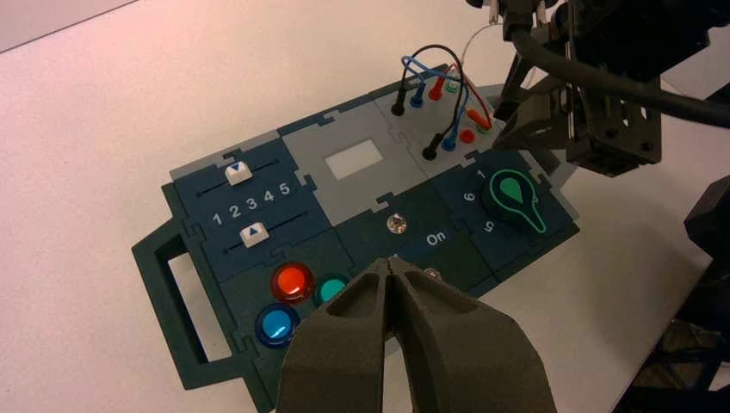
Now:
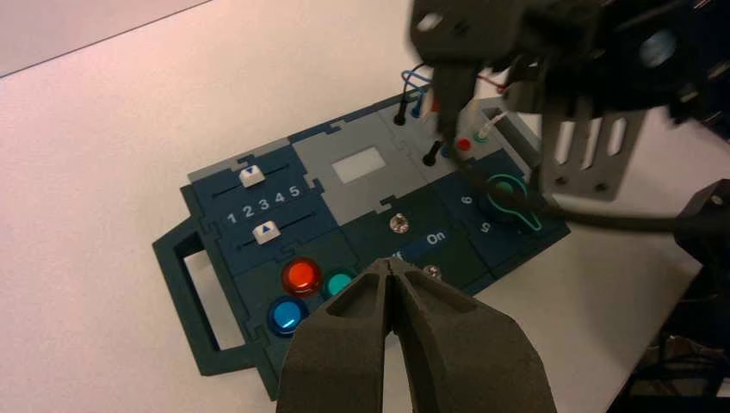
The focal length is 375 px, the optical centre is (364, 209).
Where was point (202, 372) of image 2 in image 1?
[186, 387]
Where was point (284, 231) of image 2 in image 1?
[273, 233]
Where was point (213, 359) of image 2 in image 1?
[198, 372]
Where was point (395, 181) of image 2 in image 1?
[393, 176]
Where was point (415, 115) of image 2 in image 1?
[414, 104]
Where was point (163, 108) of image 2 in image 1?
[146, 97]
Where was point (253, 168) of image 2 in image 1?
[239, 164]
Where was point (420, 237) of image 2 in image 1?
[419, 237]
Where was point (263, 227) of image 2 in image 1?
[251, 229]
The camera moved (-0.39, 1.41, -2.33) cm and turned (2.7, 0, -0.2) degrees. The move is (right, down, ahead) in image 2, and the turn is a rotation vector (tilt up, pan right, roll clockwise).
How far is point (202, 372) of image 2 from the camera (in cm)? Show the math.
Match in image 1: (186, 387)
Lens distortion: small
Corrected for the turn = (186, 387) rotated by (-2.7, 0, 0.2) degrees = (181, 409)
Shift in y = 409 - 372 = 37 px
Pixels from centre = 409 - 209 = 200 px
Depth = (focal length × move down - pixels from centre × move ahead) / shift = (375 × 1.41 - 200 × (-2.33)) / 37 = (528.75 - (-466)) / 37 = 994.75 / 37 = 26.9 cm
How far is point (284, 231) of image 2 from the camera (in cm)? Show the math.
Match in image 1: (273, 233)
Lens distortion: small
Corrected for the turn = (273, 233) rotated by (-2.7, 0, 0.2) degrees = (273, 250)
Shift in y = 250 - 231 = 19 px
Pixels from centre = 250 - 209 = 41 px
Depth = (focal length × move down - pixels from centre × move ahead) / shift = (375 × 1.41 - 41 × (-2.33)) / 19 = (528.75 - (-95.53)) / 19 = 624.28 / 19 = 32.9 cm
